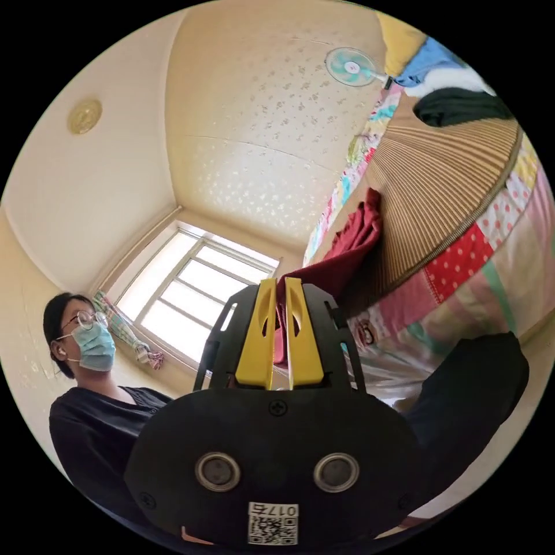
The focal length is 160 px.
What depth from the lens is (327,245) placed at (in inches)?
44.42

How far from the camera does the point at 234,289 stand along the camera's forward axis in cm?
254.2

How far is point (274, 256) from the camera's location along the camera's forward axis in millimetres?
2643

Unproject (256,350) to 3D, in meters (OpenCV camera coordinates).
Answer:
(-0.010, 0.031, 0.070)

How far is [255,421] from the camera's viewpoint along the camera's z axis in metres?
0.040

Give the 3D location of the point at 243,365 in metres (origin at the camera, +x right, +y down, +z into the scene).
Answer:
(-0.015, 0.036, 0.063)

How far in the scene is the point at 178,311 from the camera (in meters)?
2.268

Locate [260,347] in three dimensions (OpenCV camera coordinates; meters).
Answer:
(-0.008, 0.030, 0.070)

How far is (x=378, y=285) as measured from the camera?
35.5 centimetres

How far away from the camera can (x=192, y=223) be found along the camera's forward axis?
275.7 cm

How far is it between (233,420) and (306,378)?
0.033 meters

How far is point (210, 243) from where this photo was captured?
2920 mm

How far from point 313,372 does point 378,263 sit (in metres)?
0.422

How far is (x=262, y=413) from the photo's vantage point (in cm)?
4.3
